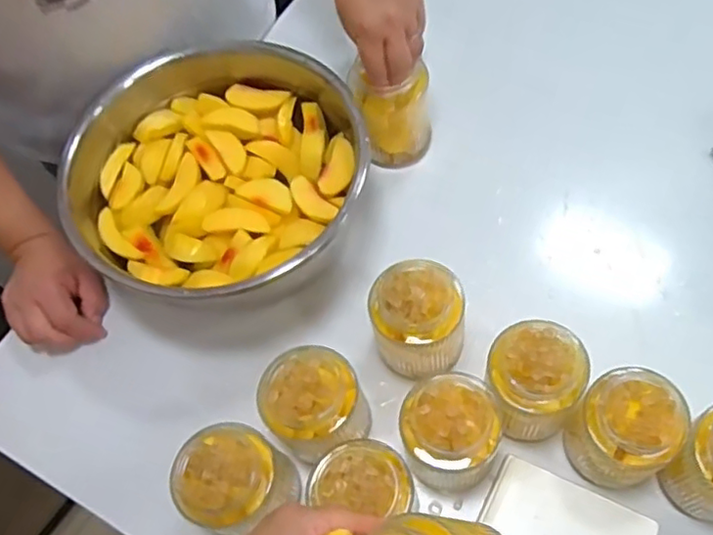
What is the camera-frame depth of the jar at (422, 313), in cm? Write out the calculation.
Opposite edges: (415, 259), (415, 380)
Physical size across the view ≈ 11.3 cm
Apparent size = 380 - 259 = 121 px
Focal length ≈ 610 px
Distance = focal length · physical size / apparent size = 610 · 11.3 / 121 = 57.0 cm
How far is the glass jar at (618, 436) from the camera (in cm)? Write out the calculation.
Opposite edges: (564, 429), (689, 429)
Physical size across the view ≈ 10.7 cm
Apparent size = 689 - 564 = 125 px
Distance = focal length · physical size / apparent size = 610 · 10.7 / 125 = 52.2 cm
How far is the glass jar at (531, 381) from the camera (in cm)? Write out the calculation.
Opposite edges: (537, 320), (537, 443)
Physical size across the view ≈ 10.9 cm
Apparent size = 443 - 320 = 123 px
Distance = focal length · physical size / apparent size = 610 · 10.9 / 123 = 54.1 cm
